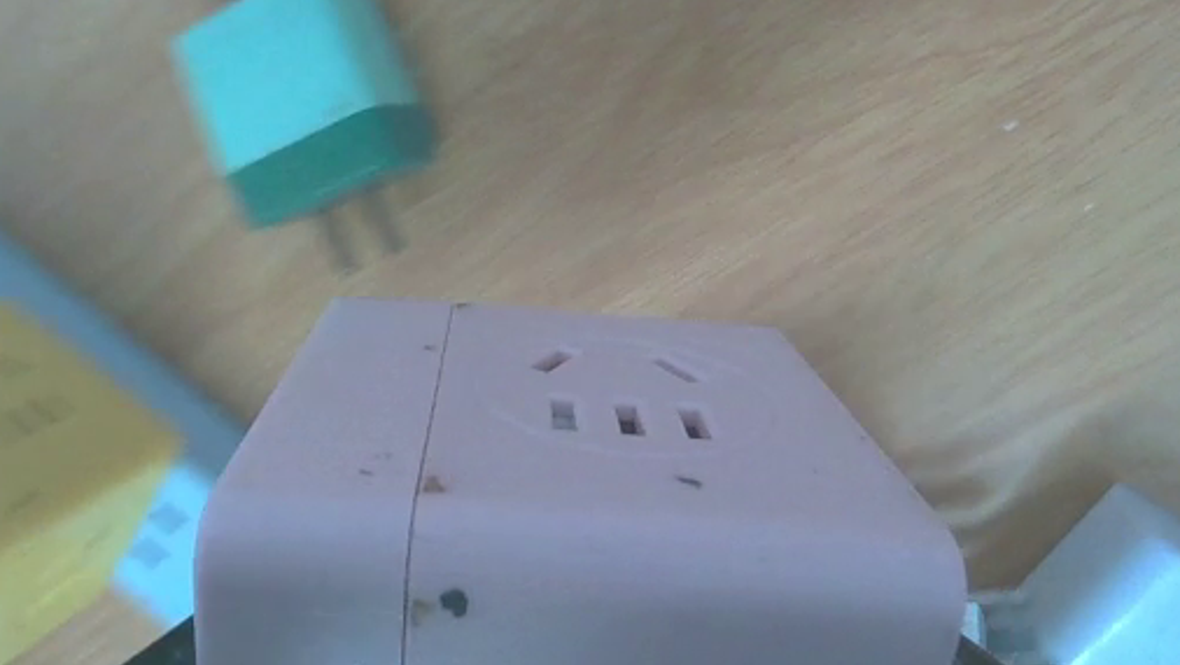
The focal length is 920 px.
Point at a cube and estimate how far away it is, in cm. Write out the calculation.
Pixel: (295, 78)
Endpoints: (206, 134), (396, 50)
Span in the image = √((396 − 206)² + (134 − 50)²) = 208 px
True span ≈ 4.5 cm
Distance = focal length × true span / span in the image = 920 × 4.5 / 208 = 19.9 cm
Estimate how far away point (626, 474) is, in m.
0.076
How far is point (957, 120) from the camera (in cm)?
18.1
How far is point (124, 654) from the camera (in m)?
0.277
